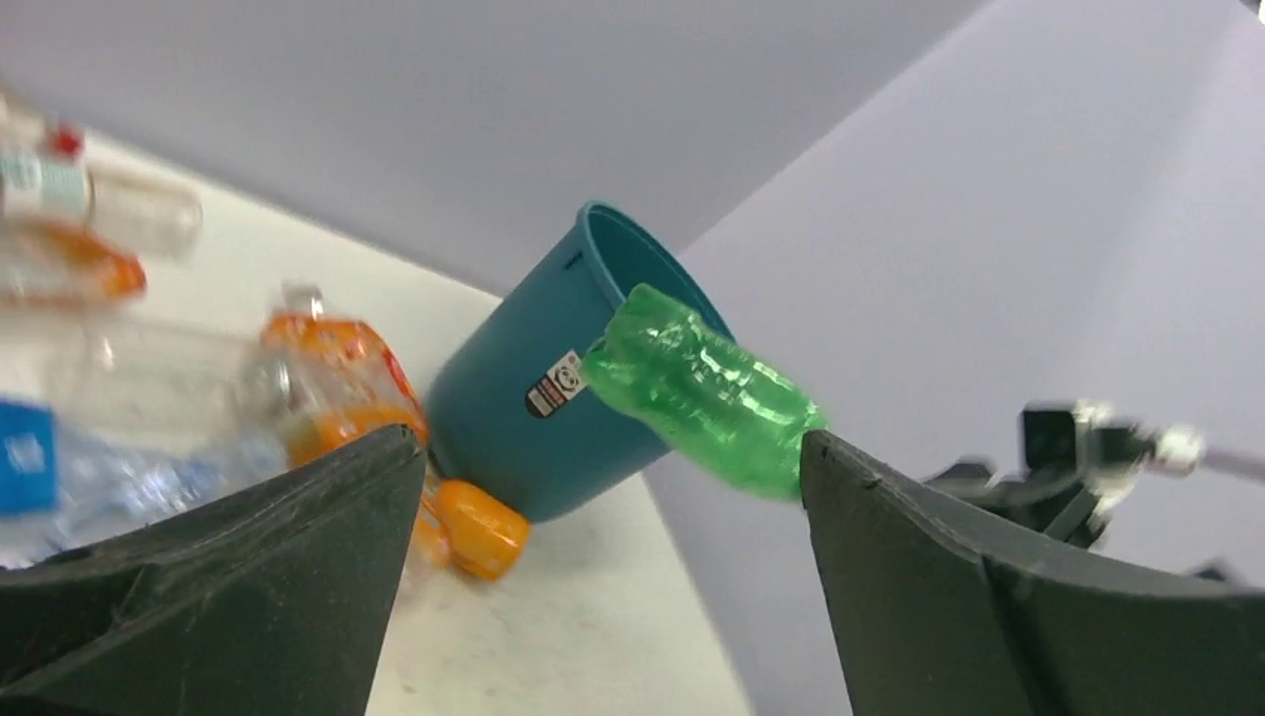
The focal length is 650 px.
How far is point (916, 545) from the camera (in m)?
0.087
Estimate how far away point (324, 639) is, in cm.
10.3
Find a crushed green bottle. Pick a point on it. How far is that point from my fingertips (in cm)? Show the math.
Where the fingertips would meet: pixel (606, 439), depth ≈ 14.9 cm
Crushed green bottle: pixel (666, 369), depth ≈ 28.6 cm
Forward = object depth − fingertip depth = 28.6 − 14.9 = 13.7 cm
Right of the fingertips ≈ 2.2 cm
Down from the fingertips ≈ -1.5 cm
Straight-line distance = √(forward² + right² + down²) = √(13.7² + 2.2² + (-1.5)²) = 14.0 cm
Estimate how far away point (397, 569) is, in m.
0.134
